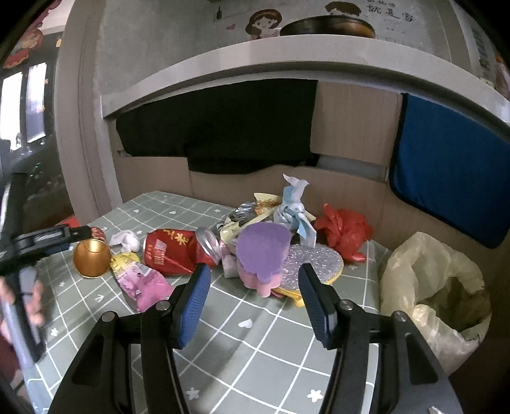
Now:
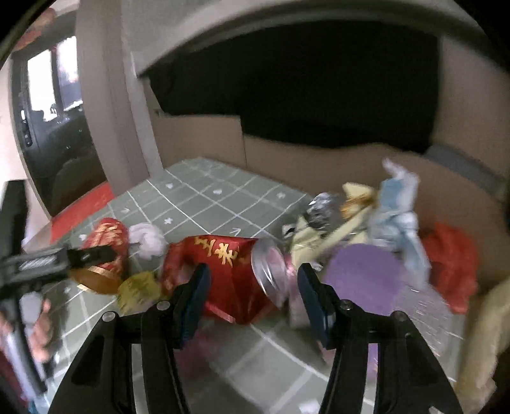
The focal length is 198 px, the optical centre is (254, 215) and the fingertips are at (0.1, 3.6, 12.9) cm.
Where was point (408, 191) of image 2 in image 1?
[299, 190]
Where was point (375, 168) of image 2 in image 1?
[279, 182]
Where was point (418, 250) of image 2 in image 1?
[307, 223]
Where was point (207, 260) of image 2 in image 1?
[170, 241]
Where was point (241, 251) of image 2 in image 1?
[191, 238]
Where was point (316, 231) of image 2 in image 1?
[236, 223]
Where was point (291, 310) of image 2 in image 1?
[223, 266]
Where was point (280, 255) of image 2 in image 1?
[212, 234]
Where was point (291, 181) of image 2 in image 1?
[225, 202]
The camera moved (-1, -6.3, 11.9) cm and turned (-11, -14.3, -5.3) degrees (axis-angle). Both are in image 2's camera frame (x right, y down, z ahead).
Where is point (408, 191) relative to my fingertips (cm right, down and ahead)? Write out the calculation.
Same point in image 1: (299, 190)
Lens distortion: too large to triangulate
Estimated depth ≈ 16.8 cm
Right of the camera ≈ 17.0 cm
Down from the camera ≈ -2.6 cm
Offset = (right, down, depth) − fingertips = (17.0, -2.6, 16.8) − (0.1, 3.6, 12.9) = (16.9, -6.2, 3.9) cm
Between the fingers? no
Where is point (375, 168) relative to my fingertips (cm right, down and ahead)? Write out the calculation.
Same point in image 1: (279, 182)
Lens distortion: too large to triangulate
Estimated depth ≈ 21.4 cm
Right of the camera ≈ 15.5 cm
Down from the camera ≈ -6.0 cm
Offset = (right, down, depth) − fingertips = (15.5, -6.0, 21.4) − (0.1, 3.6, 12.9) = (15.4, -9.6, 8.5) cm
Between the fingers? no
